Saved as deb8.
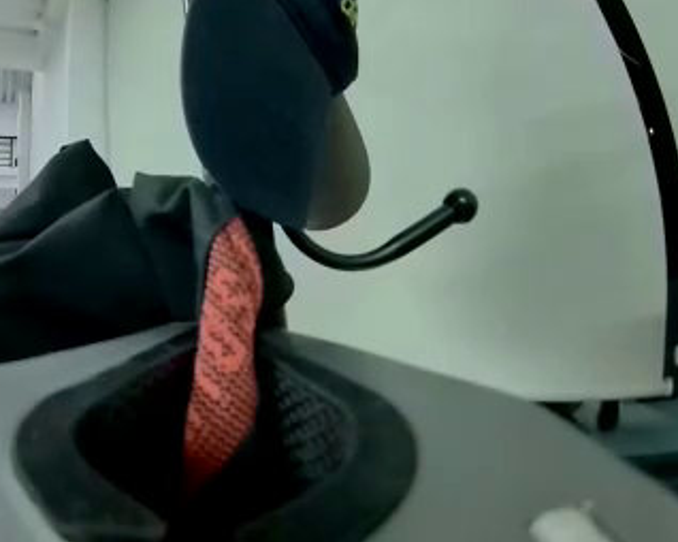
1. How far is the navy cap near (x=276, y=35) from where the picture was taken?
104 mm
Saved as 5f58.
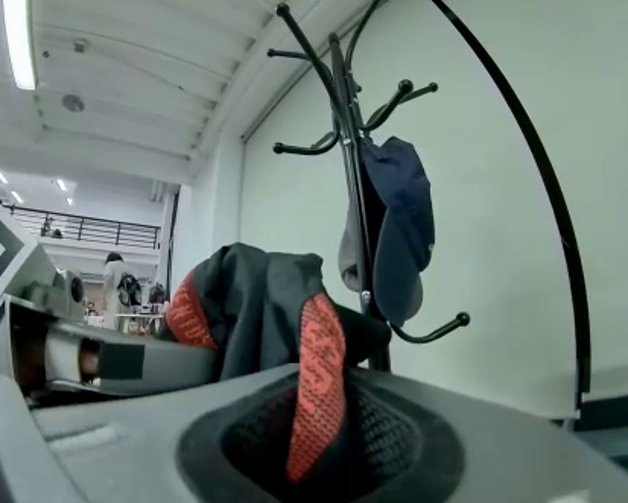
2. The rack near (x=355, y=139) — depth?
339 mm
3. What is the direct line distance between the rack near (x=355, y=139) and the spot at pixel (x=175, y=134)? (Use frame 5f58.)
2689 mm
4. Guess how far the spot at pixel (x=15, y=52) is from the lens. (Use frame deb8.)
1272 mm
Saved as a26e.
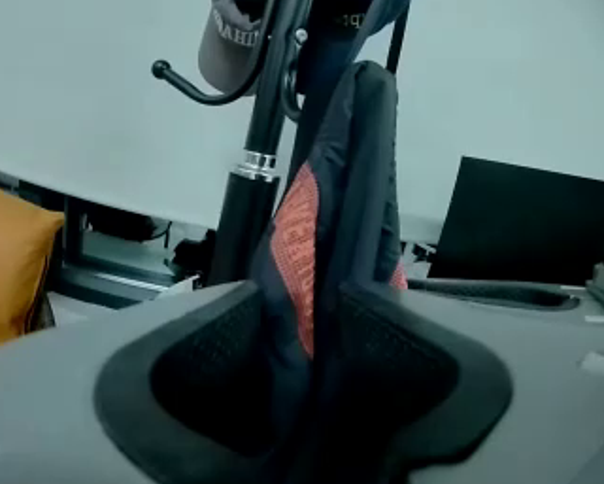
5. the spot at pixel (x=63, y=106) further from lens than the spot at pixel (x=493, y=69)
Nope
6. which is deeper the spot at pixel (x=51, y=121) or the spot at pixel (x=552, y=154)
The spot at pixel (x=552, y=154)
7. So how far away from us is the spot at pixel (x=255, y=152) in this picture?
243 mm
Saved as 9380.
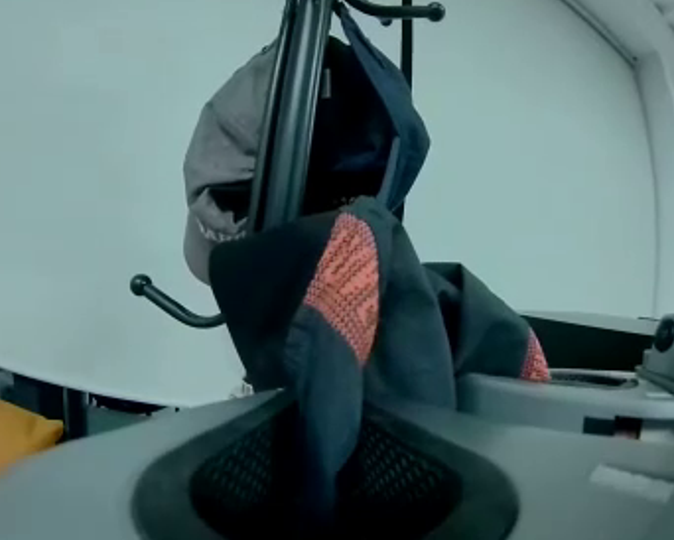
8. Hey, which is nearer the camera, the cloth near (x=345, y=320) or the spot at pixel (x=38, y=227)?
The cloth near (x=345, y=320)
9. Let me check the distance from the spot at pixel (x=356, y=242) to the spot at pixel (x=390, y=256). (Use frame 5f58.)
85 mm
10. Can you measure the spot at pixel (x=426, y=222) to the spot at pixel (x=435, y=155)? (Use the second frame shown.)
516 mm
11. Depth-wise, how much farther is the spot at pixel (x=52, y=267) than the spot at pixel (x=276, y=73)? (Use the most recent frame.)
232 mm
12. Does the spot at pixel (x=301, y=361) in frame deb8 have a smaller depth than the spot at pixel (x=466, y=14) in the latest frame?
Yep
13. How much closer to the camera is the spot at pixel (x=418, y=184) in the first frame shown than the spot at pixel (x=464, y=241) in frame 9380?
238 mm
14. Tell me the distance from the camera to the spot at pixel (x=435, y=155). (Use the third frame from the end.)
615 mm
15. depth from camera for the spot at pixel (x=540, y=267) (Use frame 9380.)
828 mm
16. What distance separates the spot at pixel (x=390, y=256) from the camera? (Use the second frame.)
238 mm
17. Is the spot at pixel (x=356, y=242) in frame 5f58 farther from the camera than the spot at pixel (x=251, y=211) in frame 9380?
Yep
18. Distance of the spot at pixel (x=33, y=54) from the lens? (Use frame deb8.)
1394 mm
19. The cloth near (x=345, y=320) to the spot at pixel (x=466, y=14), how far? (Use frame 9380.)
1157 mm
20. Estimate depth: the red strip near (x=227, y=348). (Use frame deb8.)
93 mm
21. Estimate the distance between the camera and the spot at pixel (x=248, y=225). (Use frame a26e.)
266 mm
